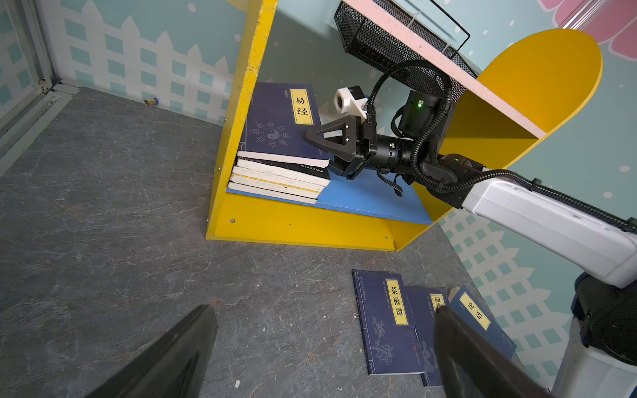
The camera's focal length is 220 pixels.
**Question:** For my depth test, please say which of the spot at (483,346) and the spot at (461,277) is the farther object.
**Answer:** the spot at (461,277)

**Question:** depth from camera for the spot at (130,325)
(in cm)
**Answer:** 30 cm

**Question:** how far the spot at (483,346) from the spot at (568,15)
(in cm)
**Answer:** 105 cm

